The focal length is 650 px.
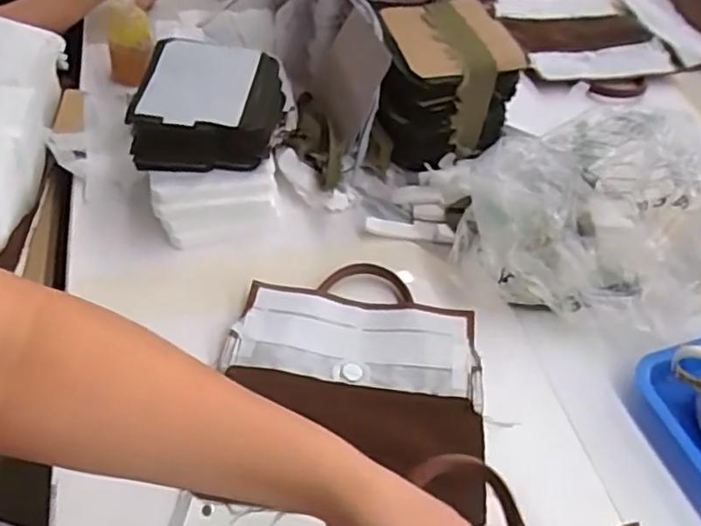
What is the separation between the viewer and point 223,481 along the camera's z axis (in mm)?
354

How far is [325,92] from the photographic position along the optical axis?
80.3 cm

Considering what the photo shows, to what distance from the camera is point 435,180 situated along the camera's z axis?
78.4 centimetres

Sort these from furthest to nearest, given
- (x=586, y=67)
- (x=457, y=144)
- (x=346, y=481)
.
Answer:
(x=586, y=67) → (x=457, y=144) → (x=346, y=481)

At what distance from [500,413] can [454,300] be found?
13.4cm

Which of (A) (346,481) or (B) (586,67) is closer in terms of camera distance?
(A) (346,481)

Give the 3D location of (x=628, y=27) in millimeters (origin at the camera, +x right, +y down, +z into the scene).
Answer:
(447, -379, 1025)

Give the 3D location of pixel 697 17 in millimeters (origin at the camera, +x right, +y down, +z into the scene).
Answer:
(591, -418, 1083)

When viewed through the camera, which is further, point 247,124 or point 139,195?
point 139,195

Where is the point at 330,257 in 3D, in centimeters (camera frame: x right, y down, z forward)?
(-2.3, -0.6, 74.2)

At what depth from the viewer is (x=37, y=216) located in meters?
0.781

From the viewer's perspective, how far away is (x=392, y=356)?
2.096ft

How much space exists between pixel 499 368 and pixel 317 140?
1.194ft

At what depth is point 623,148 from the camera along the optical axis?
703 millimetres

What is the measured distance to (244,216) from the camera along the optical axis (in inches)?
28.71

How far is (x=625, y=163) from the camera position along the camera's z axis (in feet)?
2.254

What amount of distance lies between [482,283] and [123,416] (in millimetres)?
432

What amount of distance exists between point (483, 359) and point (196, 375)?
37.0 centimetres

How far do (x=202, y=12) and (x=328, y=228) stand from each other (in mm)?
572

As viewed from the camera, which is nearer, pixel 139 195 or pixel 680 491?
pixel 680 491

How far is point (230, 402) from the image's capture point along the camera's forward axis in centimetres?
34.9

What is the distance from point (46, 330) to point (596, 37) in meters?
0.986

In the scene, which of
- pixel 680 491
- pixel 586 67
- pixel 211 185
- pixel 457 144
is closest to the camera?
pixel 680 491
